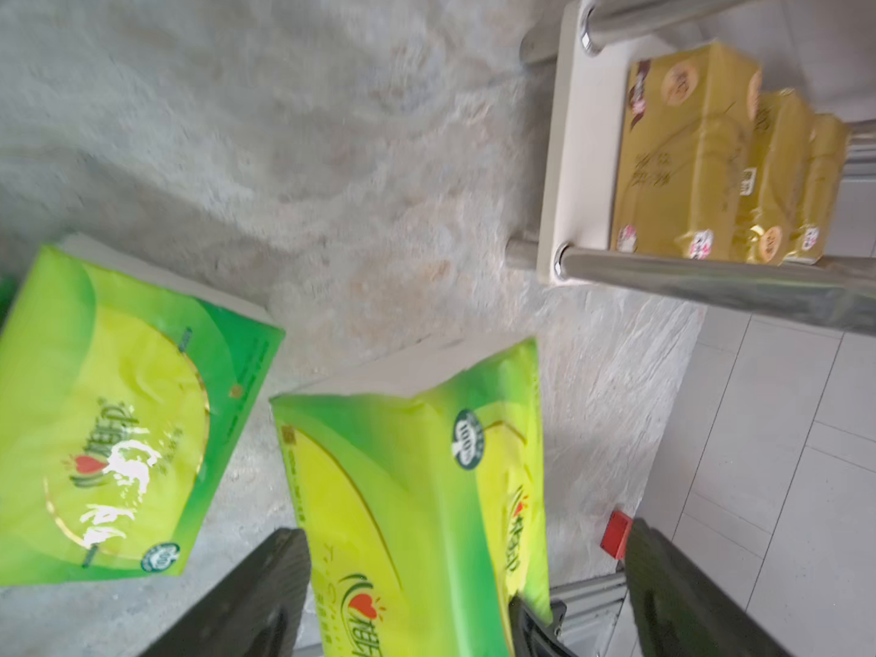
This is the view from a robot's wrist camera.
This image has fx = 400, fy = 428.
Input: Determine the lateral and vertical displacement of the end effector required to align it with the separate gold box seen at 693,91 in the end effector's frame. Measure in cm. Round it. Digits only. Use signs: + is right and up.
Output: 16, 9
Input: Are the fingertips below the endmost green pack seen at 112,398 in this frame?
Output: Yes.
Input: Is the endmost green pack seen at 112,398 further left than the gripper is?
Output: Yes.
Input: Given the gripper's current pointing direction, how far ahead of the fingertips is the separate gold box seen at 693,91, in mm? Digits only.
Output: 269
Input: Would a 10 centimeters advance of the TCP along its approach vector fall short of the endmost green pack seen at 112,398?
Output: No.
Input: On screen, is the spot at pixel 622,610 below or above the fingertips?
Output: Below.
